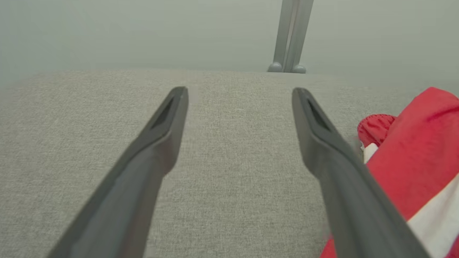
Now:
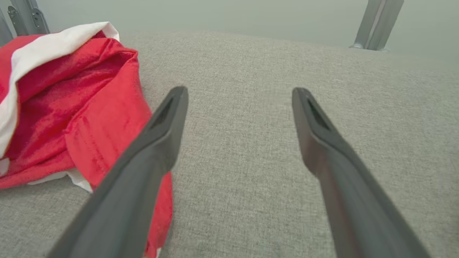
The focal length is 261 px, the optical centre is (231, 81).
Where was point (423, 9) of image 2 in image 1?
[325, 29]
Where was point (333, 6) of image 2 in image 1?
[249, 32]
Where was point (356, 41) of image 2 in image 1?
[274, 61]
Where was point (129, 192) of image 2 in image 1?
on the gripper
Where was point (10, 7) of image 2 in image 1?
out of view
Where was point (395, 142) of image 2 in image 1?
[283, 167]
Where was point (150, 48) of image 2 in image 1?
[52, 97]
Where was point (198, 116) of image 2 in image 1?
[95, 170]
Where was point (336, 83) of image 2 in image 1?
[238, 114]
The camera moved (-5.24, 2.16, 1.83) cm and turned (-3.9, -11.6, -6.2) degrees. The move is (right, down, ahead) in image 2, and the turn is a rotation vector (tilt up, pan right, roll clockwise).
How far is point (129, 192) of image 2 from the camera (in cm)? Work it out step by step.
Same point in image 1: it moves with the camera, so can't triangulate
Estimated depth ~ 6.4 cm
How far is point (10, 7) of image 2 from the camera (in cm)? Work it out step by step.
Same point in image 1: out of view, so can't triangulate
Estimated depth ~ 76.1 cm
